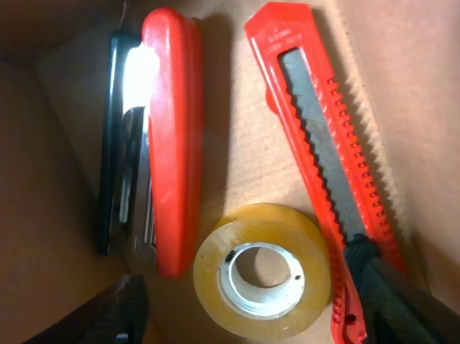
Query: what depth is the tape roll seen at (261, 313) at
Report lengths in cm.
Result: Around 13.6 cm
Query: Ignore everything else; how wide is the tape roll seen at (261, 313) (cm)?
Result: Around 5.5 cm
